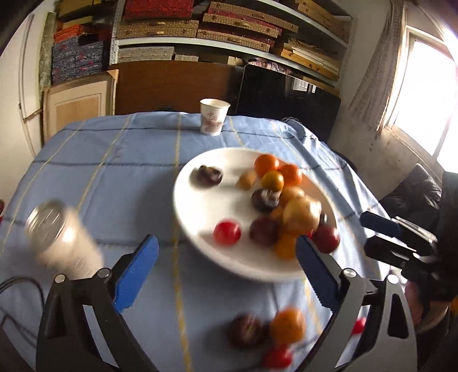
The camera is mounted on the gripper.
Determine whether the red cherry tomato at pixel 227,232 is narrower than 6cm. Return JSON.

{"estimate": true}

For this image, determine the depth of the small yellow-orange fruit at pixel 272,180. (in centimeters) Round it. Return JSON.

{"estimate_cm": 28}

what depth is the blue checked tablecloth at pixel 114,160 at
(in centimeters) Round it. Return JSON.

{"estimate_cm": 29}

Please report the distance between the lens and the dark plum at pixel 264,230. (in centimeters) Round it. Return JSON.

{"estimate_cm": 20}

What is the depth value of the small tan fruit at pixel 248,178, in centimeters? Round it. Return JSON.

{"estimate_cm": 30}

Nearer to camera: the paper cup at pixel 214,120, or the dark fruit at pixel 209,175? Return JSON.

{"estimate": "dark fruit"}

